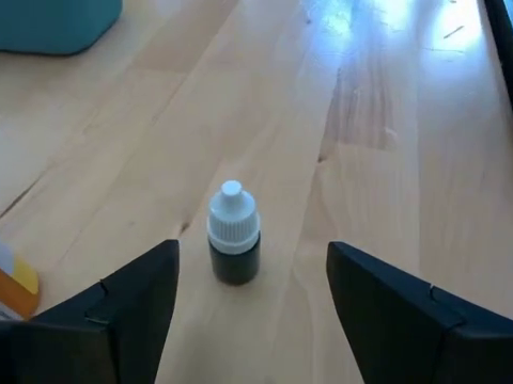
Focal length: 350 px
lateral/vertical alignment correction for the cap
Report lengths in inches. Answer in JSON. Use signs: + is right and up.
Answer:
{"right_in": -0.2, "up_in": 0.5}
